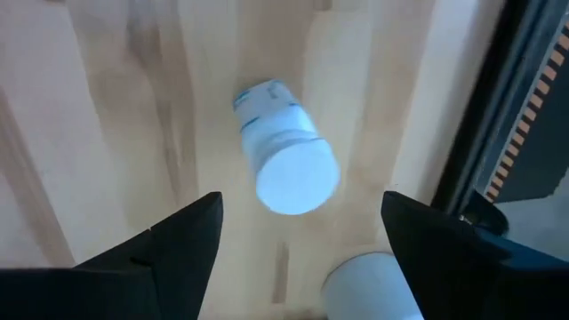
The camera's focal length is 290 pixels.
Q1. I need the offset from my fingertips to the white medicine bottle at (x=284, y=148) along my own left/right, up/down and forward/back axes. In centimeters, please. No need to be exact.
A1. The white medicine bottle at (x=284, y=148) is 1 cm left, 2 cm up and 2 cm forward.

